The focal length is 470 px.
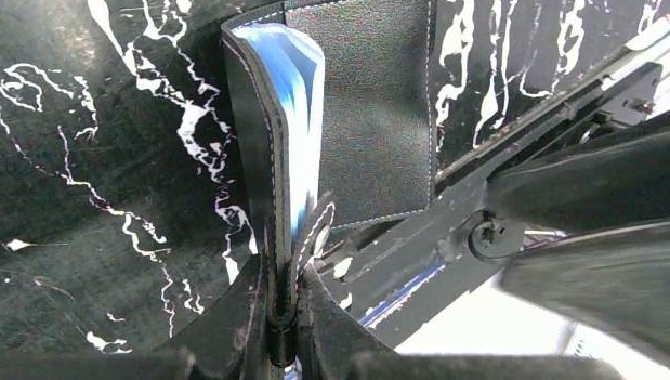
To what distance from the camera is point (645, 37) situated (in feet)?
1.238

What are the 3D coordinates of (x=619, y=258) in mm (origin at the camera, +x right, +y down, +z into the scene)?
(63, 15, 109)

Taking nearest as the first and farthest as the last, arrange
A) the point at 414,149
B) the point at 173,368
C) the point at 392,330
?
the point at 173,368, the point at 414,149, the point at 392,330

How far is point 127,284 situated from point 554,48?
281 mm

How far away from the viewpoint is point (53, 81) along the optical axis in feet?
0.443

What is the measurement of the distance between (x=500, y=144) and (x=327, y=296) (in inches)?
9.44

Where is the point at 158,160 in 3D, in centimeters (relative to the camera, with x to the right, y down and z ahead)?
(-6.5, -1.1, 16.8)

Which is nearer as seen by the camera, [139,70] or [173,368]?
[173,368]

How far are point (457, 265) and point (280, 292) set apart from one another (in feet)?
0.894

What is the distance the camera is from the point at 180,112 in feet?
0.544

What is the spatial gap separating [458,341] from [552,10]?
280 mm

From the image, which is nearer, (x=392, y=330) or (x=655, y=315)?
(x=655, y=315)

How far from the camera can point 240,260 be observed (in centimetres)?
21.7

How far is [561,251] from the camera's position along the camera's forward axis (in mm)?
115

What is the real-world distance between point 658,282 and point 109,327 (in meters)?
0.187

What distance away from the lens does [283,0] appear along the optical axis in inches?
6.64

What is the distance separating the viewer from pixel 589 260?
0.112 metres

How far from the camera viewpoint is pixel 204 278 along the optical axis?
20.7cm

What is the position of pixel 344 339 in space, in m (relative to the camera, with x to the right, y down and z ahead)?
(0.002, 0.026, 0.082)

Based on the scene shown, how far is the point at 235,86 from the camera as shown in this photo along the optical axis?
16.7 cm

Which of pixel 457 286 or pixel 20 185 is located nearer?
pixel 20 185

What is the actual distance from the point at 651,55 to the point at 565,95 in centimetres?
11.4

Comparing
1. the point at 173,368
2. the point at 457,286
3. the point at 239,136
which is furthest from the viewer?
the point at 457,286
